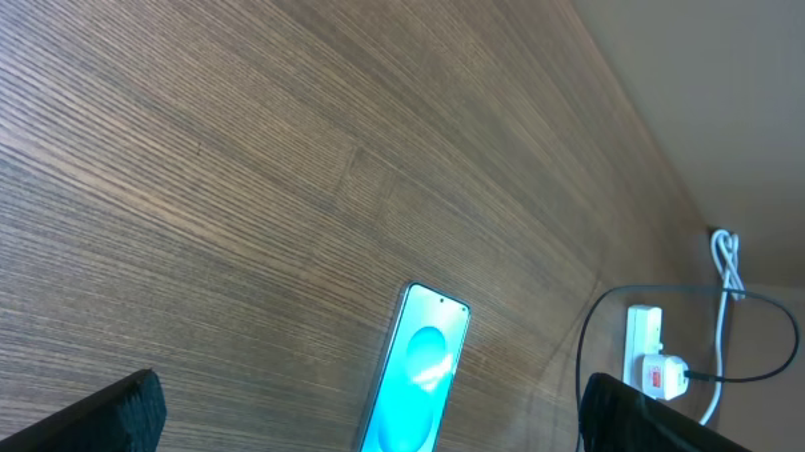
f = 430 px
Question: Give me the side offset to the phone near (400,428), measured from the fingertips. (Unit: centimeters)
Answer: 1.6 to the right

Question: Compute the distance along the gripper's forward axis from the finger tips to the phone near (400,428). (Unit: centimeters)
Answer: 14.2

